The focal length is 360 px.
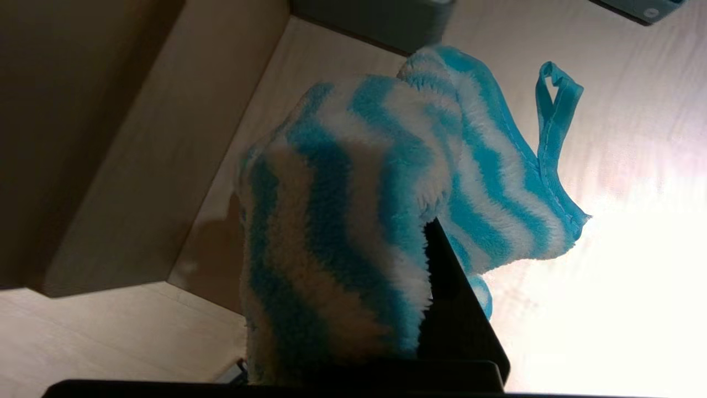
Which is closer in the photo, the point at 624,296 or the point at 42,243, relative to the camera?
the point at 42,243

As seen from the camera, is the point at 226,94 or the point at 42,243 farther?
the point at 226,94

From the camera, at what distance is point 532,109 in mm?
374

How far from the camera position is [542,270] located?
0.352 m

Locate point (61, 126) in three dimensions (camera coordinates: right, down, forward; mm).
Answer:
(-164, -44, 197)

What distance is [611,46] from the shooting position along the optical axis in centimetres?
38.9

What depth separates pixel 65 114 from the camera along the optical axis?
0.647ft

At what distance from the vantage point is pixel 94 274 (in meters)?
0.244

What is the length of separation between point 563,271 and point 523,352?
0.089 meters

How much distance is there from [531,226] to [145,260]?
29.9cm

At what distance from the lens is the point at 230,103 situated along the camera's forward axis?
337 millimetres

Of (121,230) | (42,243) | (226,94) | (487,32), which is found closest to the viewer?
(42,243)

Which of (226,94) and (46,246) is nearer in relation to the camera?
(46,246)

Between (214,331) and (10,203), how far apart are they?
0.210 metres

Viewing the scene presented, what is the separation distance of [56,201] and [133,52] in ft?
0.332

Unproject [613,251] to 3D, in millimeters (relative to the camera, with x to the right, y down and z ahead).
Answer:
(260, 47, 357)

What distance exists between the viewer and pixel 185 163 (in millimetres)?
302

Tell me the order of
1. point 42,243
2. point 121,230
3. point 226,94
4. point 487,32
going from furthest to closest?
point 487,32, point 226,94, point 121,230, point 42,243

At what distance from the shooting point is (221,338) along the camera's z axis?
0.349 m

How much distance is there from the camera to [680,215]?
0.363 m

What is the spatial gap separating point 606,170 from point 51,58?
45.7 cm

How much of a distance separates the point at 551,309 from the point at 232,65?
377 millimetres

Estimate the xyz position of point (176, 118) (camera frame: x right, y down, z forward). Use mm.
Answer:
(-135, -65, 268)
